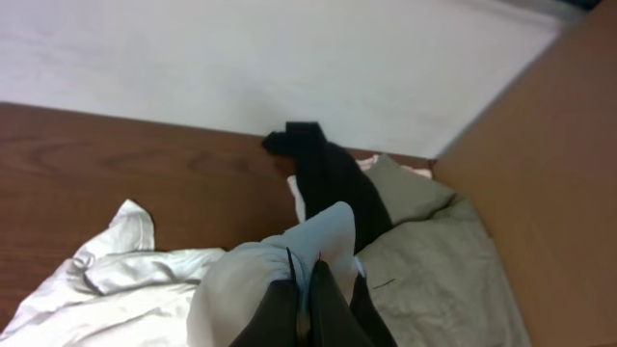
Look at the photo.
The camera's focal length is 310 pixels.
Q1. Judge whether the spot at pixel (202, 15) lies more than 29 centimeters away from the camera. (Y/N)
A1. Y

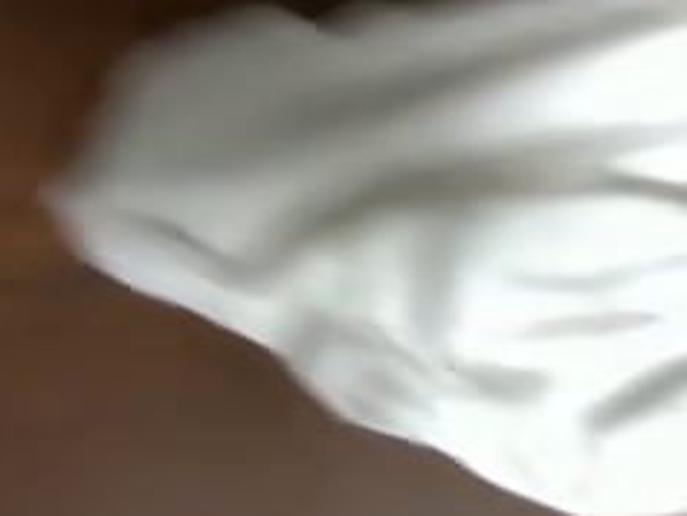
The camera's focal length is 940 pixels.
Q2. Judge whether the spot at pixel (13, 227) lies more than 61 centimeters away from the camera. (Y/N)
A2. N

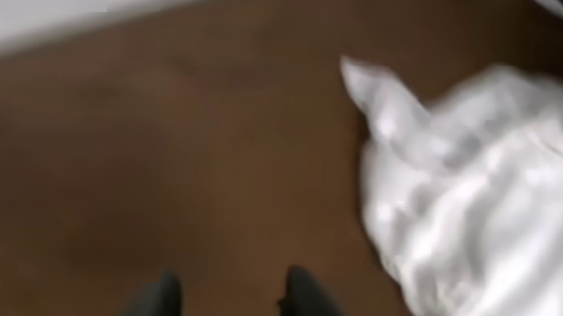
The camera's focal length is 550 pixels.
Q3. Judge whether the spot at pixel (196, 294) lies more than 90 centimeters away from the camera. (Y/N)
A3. N

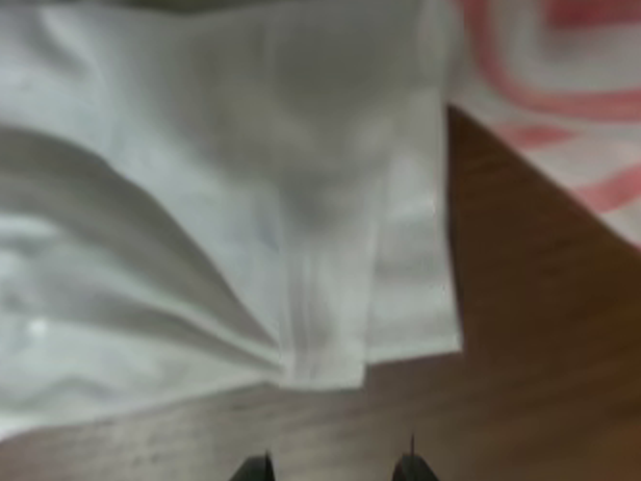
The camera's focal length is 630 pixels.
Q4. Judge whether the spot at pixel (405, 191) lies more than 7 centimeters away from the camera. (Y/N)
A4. Y

